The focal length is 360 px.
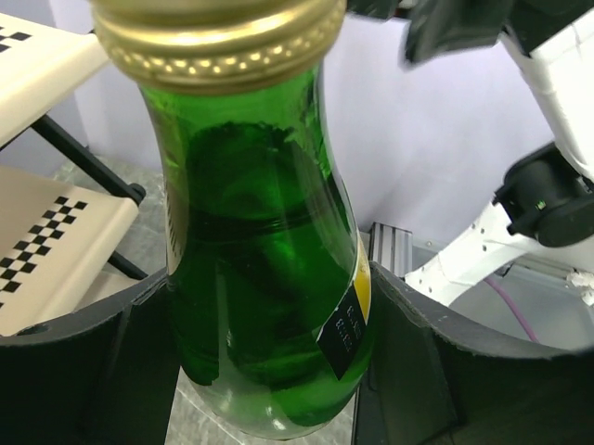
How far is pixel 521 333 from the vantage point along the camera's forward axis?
2.402 feet

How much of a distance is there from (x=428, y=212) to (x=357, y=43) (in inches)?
15.82

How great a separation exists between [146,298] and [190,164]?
0.048 metres

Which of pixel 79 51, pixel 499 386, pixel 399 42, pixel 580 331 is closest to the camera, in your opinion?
pixel 499 386

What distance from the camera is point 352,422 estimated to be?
1.820ft

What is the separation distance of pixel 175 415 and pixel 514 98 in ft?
2.415

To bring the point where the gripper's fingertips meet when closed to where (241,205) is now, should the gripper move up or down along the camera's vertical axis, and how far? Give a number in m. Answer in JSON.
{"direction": "up", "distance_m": 0.022}

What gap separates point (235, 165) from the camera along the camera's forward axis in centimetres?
6.8

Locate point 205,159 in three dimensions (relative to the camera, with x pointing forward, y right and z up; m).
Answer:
(0.067, -0.017, 0.012)

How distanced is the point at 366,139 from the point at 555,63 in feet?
1.538

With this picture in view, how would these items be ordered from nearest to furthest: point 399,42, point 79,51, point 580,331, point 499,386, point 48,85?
point 499,386 → point 48,85 → point 79,51 → point 399,42 → point 580,331

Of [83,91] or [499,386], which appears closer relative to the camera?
[499,386]

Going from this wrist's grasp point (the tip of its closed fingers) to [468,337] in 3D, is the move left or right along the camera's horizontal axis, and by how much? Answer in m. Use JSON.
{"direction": "right", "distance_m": 0.041}

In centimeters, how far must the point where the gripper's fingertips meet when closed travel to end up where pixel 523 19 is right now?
22.5

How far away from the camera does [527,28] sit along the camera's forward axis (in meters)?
0.232

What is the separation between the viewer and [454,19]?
4.79 inches

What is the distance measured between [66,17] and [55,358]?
2.676 ft

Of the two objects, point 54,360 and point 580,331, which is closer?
point 54,360

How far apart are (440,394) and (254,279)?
0.045 m

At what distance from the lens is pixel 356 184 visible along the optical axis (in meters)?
0.800

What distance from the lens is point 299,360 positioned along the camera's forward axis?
0.095 meters

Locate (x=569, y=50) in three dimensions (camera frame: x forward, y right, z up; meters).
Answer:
(0.249, 0.189, 0.121)

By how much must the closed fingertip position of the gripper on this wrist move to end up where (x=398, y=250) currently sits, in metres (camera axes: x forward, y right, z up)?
(0.667, 0.237, -0.041)

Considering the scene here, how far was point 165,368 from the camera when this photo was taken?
11.3 cm

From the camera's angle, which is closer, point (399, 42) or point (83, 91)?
point (399, 42)

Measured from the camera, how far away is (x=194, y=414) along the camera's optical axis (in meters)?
0.521

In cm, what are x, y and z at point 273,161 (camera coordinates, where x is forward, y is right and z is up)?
(7.0, -0.4, 1.2)
